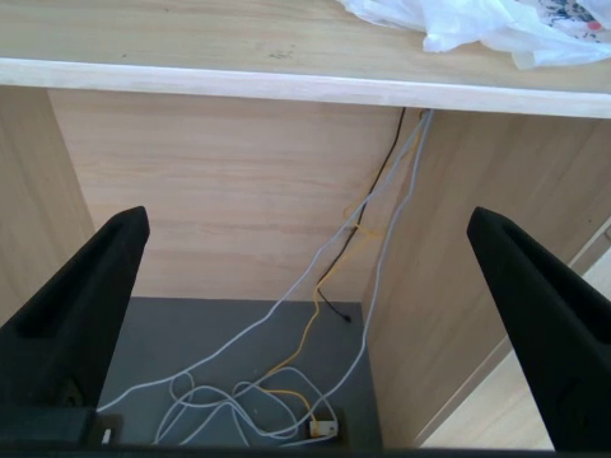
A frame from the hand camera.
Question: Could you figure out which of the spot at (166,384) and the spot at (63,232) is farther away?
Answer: spot at (166,384)

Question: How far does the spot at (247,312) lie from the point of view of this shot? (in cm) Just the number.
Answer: 125.1

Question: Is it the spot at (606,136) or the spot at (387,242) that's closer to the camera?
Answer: spot at (606,136)

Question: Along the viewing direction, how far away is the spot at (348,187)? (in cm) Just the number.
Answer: 99.2

